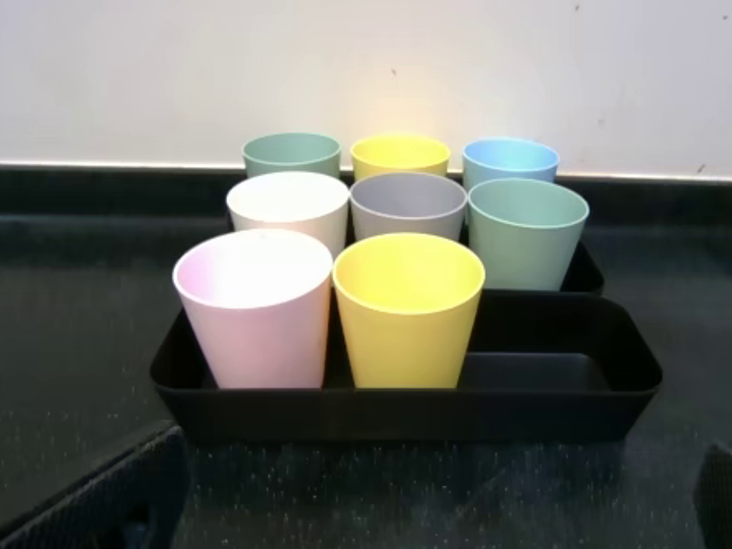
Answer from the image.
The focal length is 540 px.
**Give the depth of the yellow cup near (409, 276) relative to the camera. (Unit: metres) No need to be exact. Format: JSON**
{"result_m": 0.30}

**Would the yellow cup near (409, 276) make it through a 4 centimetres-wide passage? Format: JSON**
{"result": false}

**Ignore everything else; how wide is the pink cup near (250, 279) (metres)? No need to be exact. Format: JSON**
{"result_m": 0.06}

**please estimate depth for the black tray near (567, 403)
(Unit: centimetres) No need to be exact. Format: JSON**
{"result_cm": 26}

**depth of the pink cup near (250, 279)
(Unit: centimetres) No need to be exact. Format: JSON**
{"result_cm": 29}

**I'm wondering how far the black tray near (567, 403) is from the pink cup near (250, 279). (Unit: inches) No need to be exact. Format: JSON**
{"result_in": 7}

